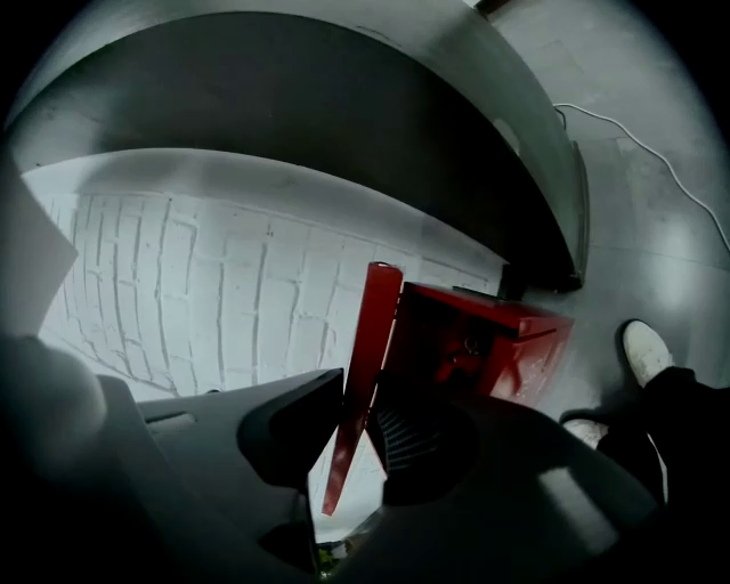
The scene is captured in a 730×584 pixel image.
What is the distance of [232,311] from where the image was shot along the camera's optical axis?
24.8cm

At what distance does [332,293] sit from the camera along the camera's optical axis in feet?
0.998

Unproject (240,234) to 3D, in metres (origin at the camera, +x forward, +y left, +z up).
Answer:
(0.224, 0.193, 0.086)

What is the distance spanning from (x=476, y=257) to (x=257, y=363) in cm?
55.3

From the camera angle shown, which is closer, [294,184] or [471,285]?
[294,184]

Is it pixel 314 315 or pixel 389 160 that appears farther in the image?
pixel 314 315

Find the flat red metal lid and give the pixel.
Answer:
(373, 332)

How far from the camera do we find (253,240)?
0.234 meters

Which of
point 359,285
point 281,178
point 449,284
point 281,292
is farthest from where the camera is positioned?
point 449,284

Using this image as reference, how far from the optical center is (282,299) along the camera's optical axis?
0.903 feet

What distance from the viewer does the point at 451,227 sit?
342 millimetres

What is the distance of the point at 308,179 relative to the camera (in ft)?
0.764

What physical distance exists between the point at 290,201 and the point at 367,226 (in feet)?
0.440

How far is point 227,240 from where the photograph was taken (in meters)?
0.219

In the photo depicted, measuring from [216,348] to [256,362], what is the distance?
80 millimetres

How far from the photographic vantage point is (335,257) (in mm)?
288

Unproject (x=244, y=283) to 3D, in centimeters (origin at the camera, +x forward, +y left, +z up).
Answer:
(24.6, 19.6, 1.1)

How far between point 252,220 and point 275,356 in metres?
0.243
